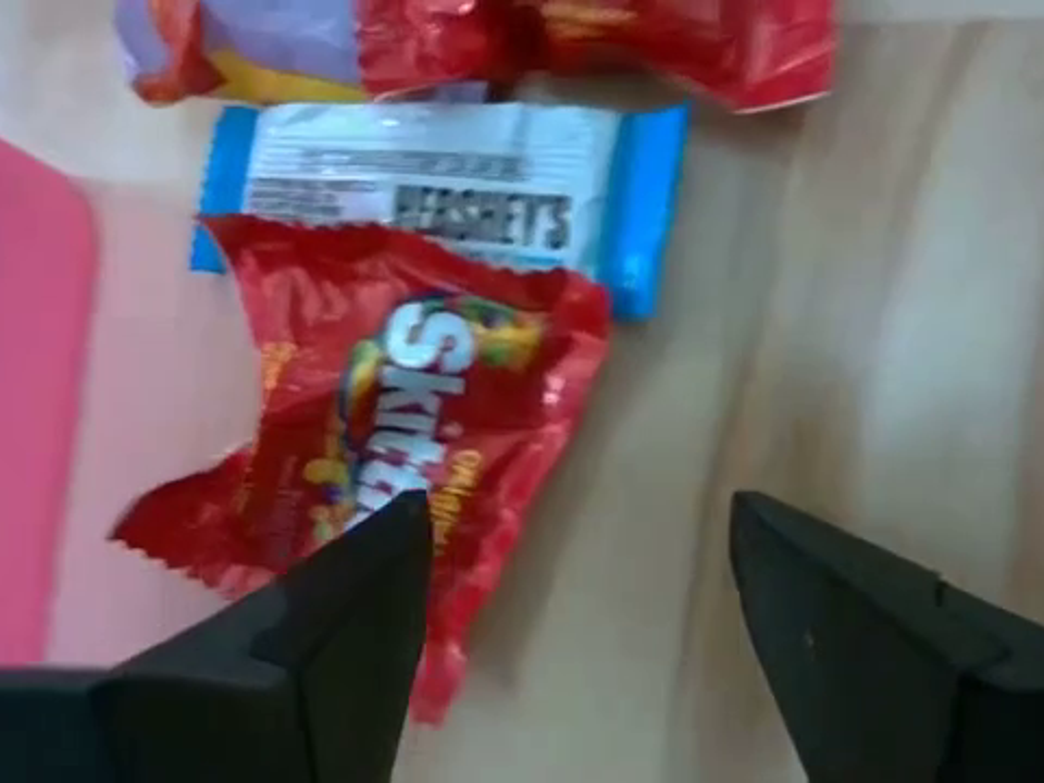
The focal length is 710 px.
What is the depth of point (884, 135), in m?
0.109
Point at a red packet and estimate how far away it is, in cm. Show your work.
Location: (747, 51)
Endpoints: (359, 55), (834, 55)
Span in the image = 834 − 359 = 475 px
Actual span ≈ 7.4 cm
Depth = focal length × actual span / span in the image = 710 × 7.4 / 475 = 11.1 cm
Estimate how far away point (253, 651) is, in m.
0.060
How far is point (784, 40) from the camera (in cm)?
10.6
